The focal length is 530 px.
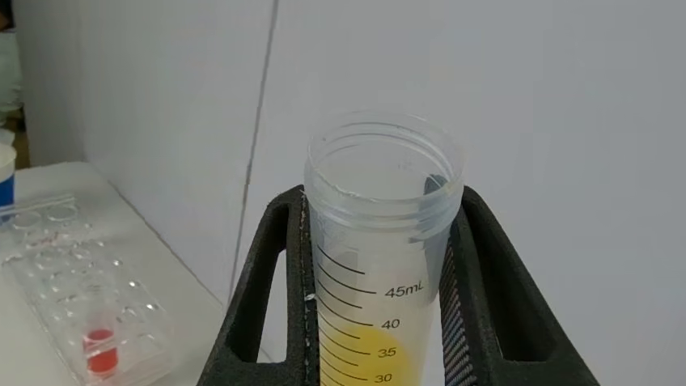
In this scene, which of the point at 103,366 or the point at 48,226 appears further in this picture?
the point at 48,226

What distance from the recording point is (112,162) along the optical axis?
0.75 metres

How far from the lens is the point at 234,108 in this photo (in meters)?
0.50

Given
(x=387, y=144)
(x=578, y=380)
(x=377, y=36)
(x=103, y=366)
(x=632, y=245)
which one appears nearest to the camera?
(x=578, y=380)

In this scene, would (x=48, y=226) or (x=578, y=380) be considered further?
(x=48, y=226)

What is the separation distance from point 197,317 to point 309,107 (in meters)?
0.30

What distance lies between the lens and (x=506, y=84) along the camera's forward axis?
31.2cm

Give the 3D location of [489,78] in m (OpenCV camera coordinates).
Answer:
(0.087, -0.068, 0.320)

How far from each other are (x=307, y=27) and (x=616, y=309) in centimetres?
28.9

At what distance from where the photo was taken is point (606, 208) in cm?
28.6

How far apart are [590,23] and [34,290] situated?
58.1 centimetres

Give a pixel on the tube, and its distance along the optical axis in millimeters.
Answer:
(374, 315), 118 millimeters

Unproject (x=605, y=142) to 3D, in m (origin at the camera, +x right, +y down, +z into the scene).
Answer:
(0.138, -0.026, 0.281)

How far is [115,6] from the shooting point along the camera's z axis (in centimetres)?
62.7

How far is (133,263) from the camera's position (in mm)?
639

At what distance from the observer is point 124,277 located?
2.001ft

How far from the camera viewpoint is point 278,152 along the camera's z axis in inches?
18.62

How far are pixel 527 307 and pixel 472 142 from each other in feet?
0.83
